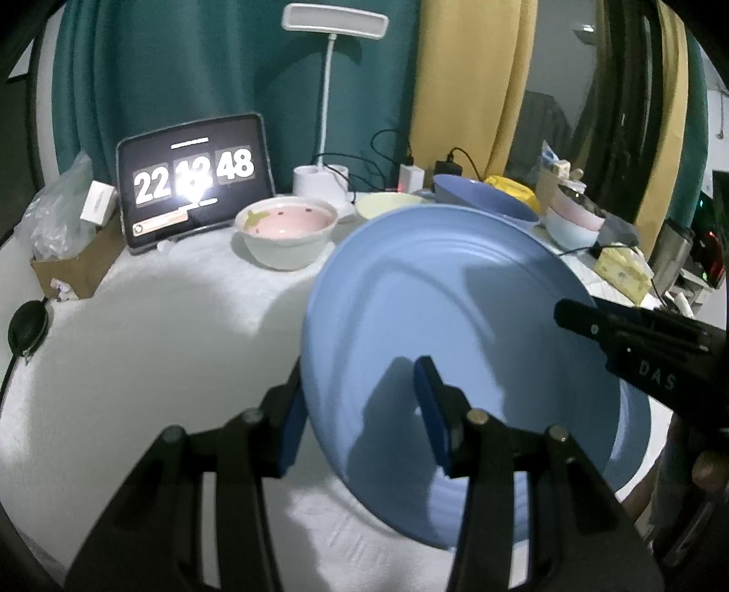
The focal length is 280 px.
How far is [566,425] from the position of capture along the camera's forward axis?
0.385 feet

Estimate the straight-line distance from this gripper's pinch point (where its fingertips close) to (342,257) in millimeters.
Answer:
53

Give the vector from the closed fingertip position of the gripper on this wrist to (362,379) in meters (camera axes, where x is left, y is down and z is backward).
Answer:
(0.000, 0.002, 0.014)

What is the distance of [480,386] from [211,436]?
0.416 ft

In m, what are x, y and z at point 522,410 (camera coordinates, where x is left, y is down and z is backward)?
(-0.088, 0.064, -0.127)

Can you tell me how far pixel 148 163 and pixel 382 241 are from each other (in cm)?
38.5

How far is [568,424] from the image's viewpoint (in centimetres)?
11.8

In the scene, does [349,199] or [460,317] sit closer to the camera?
[460,317]

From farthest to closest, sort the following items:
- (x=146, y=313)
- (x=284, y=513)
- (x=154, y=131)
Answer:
(x=154, y=131)
(x=146, y=313)
(x=284, y=513)

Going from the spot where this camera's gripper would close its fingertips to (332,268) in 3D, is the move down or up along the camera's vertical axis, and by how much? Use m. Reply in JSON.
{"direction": "up", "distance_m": 0.046}

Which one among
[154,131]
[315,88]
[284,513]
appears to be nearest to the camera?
[284,513]

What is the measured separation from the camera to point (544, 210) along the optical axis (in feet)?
1.718

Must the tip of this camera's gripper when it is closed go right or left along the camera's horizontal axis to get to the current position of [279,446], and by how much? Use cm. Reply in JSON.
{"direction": "left", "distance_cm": 2.4}

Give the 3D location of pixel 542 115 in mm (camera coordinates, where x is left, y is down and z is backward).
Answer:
(-802, -797, -871)

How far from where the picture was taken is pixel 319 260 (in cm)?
34.0

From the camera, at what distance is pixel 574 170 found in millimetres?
477

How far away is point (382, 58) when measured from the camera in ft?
1.180

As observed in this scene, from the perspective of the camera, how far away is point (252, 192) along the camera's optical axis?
0.388 meters

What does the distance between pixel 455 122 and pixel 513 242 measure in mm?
392

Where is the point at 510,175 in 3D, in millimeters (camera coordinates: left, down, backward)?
(-526, -421, -834)

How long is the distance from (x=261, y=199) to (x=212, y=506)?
0.399 meters

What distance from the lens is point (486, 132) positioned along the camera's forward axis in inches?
17.83

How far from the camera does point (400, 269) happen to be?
0.157 m

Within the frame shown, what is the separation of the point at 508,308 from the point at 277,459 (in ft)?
0.507

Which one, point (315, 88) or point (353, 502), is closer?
point (353, 502)

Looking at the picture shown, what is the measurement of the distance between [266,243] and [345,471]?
232 millimetres

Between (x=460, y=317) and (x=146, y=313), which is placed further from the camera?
(x=146, y=313)
